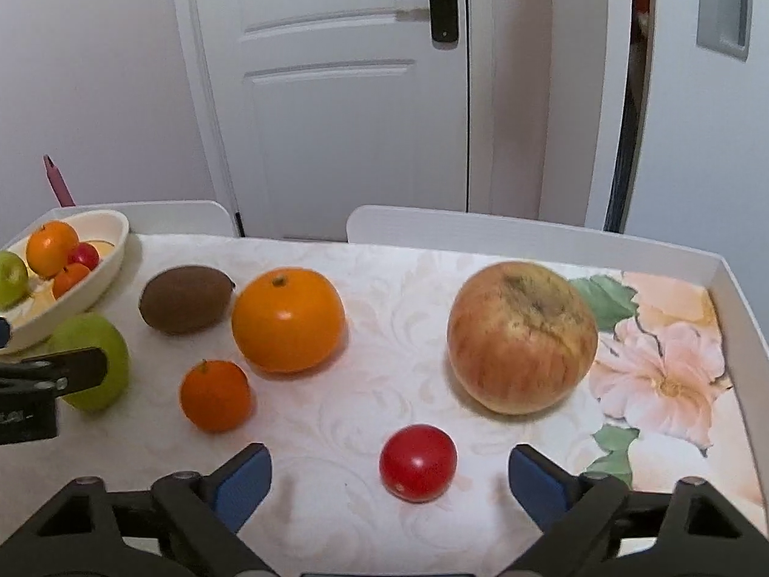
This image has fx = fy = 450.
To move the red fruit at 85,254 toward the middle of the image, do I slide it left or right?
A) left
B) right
B)
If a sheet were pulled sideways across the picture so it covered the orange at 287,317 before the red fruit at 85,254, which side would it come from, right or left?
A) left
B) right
B)
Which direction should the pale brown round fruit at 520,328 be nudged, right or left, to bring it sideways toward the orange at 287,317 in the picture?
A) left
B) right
A)
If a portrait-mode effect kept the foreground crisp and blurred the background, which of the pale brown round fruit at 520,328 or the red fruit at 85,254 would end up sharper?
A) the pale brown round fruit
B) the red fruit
A)
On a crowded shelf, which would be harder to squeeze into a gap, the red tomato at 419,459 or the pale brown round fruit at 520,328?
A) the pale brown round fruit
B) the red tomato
A)
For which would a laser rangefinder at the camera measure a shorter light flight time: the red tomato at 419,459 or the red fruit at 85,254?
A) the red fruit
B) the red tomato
B)
